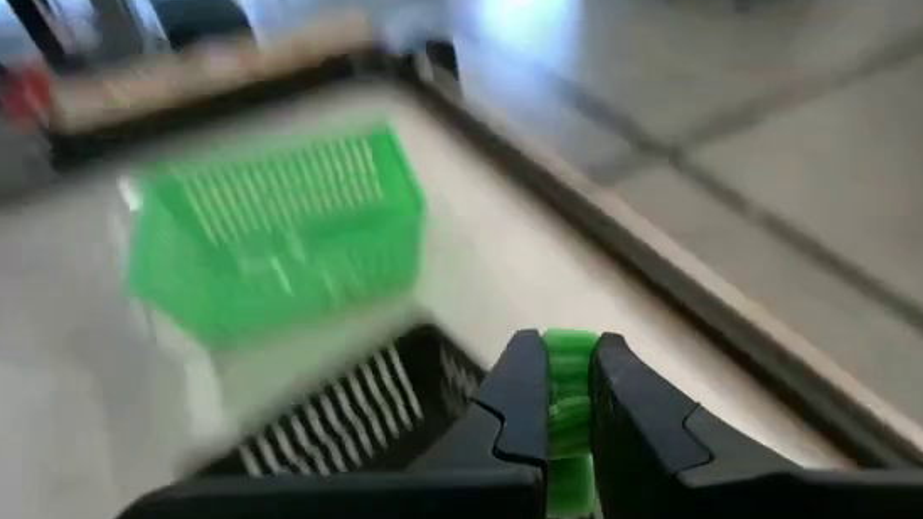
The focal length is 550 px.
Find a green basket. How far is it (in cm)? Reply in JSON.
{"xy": [277, 236], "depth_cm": 36.3}
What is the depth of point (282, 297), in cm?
29.9
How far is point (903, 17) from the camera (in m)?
2.78
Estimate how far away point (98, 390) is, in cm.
28.5
